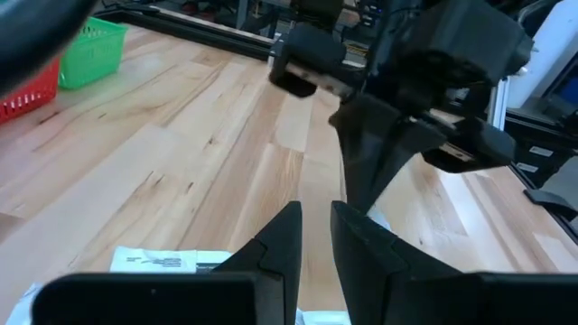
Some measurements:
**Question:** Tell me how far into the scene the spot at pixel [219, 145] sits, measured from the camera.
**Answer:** 0.315 m.

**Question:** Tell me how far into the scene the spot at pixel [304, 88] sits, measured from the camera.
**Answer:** 0.231 m.

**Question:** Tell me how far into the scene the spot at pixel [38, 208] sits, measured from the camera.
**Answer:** 0.203 m.

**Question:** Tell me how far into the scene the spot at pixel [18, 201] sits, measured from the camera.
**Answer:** 0.204 m.

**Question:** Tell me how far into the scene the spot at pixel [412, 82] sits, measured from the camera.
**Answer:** 0.194 m.

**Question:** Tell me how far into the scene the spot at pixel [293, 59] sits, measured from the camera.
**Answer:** 0.196 m.

